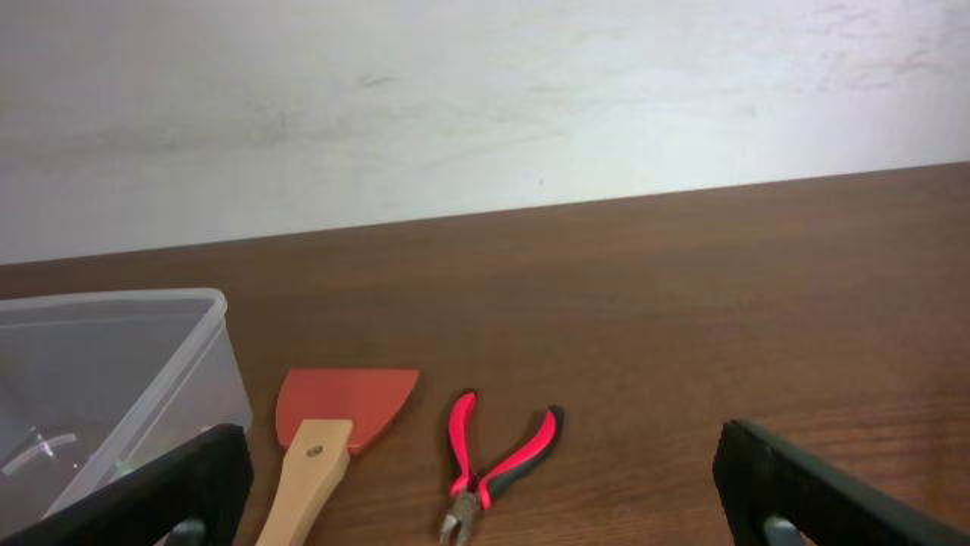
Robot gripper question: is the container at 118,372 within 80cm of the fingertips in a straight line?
Yes.

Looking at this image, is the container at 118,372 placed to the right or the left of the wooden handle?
Left.

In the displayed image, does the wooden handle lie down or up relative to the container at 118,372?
Down.

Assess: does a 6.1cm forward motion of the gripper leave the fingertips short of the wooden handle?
Yes.

